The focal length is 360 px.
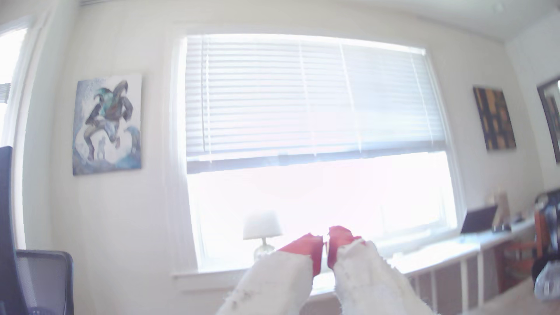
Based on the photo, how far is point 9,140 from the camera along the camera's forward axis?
42.37 inches
